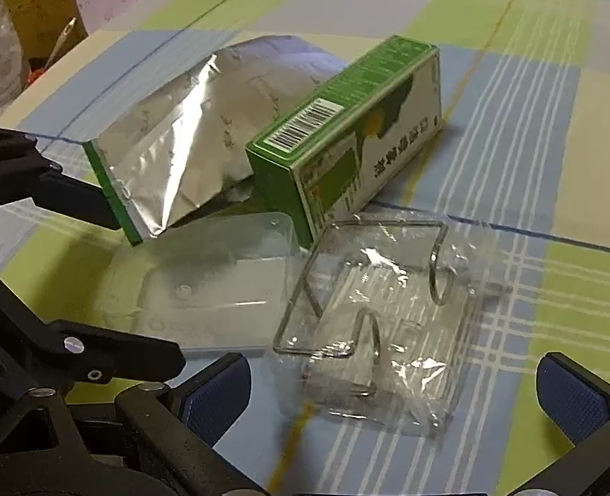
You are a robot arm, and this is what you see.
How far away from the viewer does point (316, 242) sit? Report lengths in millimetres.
226 millimetres.

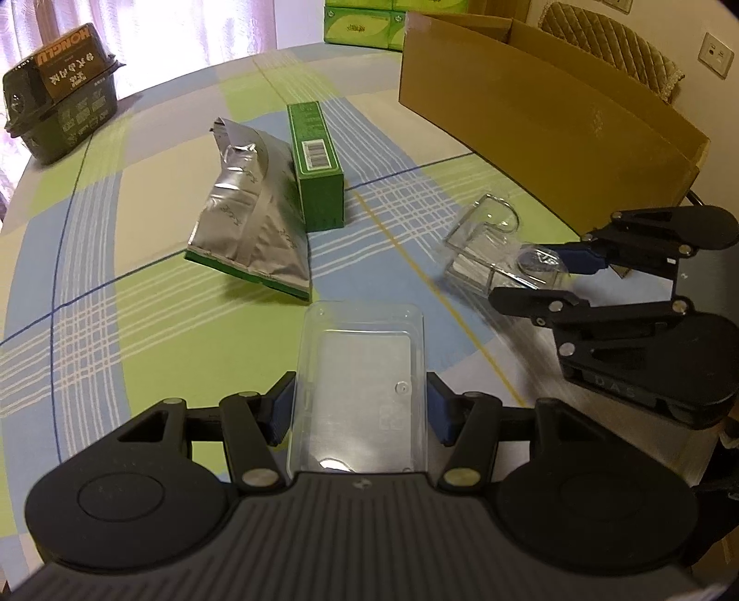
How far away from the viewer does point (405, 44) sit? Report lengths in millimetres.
320 millimetres.

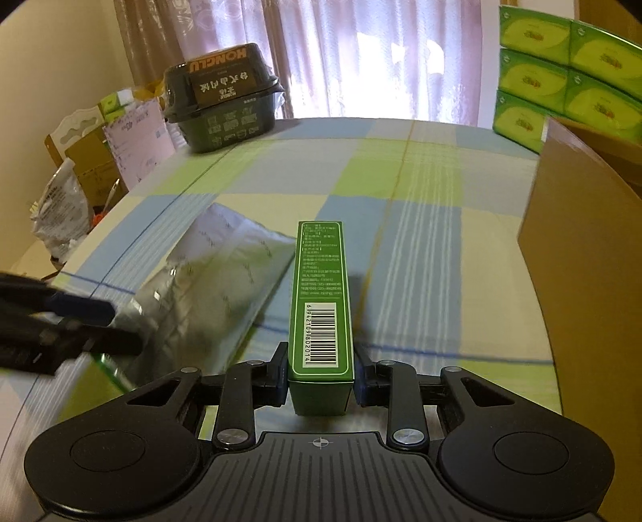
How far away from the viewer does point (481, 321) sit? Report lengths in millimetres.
193 millimetres.

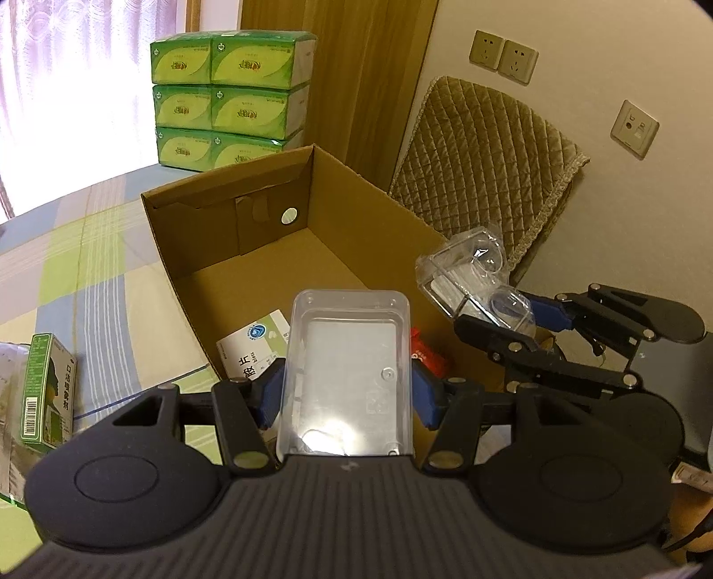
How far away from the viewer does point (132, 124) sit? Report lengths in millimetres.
1043 millimetres.

